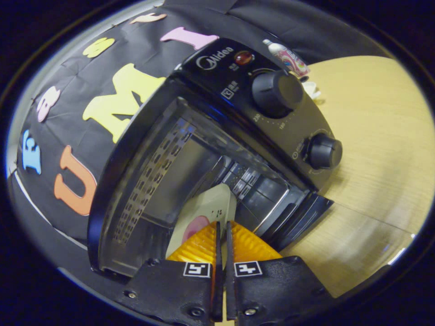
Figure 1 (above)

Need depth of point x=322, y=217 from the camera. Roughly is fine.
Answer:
approx. 12 centimetres
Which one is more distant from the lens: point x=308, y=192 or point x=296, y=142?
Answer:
point x=308, y=192
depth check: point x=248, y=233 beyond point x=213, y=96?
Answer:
yes
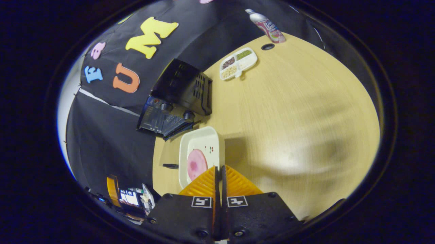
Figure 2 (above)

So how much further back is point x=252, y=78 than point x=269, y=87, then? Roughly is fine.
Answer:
approx. 5 centimetres
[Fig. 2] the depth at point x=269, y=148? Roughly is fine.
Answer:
approx. 18 centimetres
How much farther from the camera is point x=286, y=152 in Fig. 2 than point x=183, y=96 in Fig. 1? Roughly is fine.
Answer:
7 centimetres
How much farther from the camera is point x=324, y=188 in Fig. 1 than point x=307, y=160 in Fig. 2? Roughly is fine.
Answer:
2 centimetres
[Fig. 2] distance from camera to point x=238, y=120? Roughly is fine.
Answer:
approx. 26 centimetres
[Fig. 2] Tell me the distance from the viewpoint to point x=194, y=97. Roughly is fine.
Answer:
approx. 32 centimetres
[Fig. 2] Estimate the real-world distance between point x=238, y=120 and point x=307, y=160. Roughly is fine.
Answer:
approx. 18 centimetres
